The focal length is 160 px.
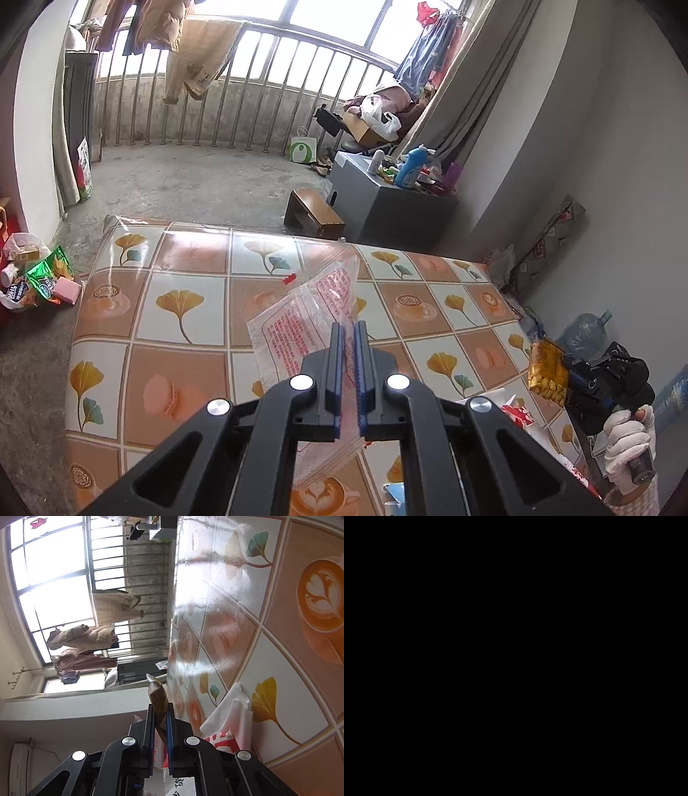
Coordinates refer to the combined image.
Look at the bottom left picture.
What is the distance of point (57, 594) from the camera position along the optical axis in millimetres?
1881

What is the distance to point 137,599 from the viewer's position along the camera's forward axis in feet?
7.064

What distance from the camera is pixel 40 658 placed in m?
2.281

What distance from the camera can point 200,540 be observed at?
0.218 meters

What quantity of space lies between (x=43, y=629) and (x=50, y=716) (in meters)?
1.722

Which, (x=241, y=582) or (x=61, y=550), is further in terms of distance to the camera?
(x=61, y=550)

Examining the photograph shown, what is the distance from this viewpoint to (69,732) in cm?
122.1

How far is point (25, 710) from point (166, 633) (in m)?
2.248

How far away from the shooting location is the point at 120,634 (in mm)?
2452

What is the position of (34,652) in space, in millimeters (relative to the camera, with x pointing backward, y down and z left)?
(-2138, -131, 2427)

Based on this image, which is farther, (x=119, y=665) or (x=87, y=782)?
(x=119, y=665)

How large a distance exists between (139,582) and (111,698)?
158.8cm

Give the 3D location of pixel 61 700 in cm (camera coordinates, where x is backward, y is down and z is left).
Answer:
(-128.9, 41.8, 107.4)

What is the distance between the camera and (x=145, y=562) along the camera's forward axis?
77.04 inches

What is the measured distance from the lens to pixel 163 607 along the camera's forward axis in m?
2.432

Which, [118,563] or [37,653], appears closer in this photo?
[118,563]

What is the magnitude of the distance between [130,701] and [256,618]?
1414 millimetres

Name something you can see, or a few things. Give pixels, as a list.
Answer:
- wall air conditioner [18,771]
